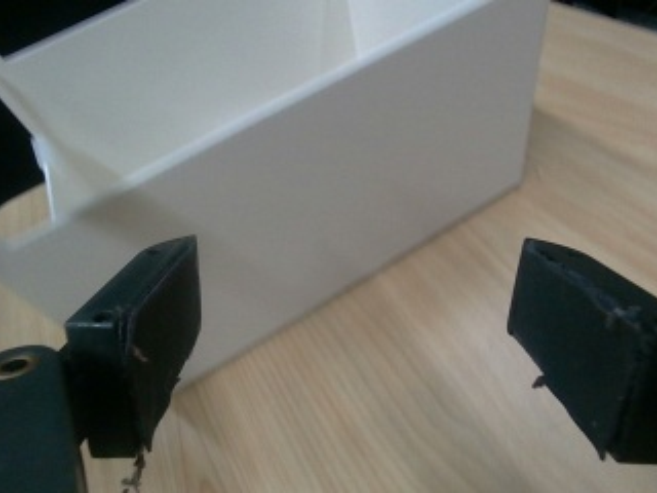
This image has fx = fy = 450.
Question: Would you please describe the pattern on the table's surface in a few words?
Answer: Light wood grain

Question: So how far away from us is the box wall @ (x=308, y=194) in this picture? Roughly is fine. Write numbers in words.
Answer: Twenty-two centimetres.

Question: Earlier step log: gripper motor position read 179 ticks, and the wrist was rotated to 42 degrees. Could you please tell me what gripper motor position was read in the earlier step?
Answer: The gripper motor position was read as 179 ticks.

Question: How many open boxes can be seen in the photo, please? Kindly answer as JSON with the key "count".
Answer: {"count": 1}

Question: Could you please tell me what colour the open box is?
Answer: The open box is white.

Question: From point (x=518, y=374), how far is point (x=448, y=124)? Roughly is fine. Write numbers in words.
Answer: Fourteen centimetres.

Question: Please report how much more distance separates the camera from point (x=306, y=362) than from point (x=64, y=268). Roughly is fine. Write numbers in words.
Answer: Nine centimetres.

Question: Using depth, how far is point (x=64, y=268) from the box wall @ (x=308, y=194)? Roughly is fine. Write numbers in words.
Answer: Eleven centimetres.

